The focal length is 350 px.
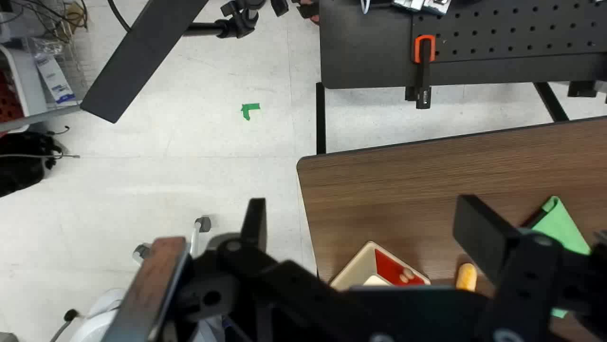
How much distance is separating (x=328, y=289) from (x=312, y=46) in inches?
53.24

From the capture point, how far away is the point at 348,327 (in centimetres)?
7.2

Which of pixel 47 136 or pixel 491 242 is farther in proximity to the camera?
pixel 47 136

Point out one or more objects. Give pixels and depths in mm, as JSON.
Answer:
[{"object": "counter", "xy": [379, 180], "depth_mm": 665}, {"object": "red door", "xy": [391, 268], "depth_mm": 679}]

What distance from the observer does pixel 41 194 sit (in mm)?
1842

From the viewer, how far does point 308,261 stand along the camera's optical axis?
1.710m

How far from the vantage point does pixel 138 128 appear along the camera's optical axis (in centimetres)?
160.3

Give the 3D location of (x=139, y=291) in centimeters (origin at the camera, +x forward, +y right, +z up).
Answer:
(9.2, -4.4, -3.2)

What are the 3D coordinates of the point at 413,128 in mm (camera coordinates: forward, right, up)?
(1388, 434, 173)

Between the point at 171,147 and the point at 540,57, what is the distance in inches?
57.10

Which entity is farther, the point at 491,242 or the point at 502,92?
the point at 502,92

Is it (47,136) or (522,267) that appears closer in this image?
(522,267)

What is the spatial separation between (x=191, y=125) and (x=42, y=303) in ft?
5.326

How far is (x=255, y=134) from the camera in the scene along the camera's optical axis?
151.0cm

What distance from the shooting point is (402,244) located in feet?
2.289

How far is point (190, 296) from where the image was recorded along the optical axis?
106mm

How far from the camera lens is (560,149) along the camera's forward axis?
23.37 inches

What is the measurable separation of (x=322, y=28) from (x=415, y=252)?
460 millimetres
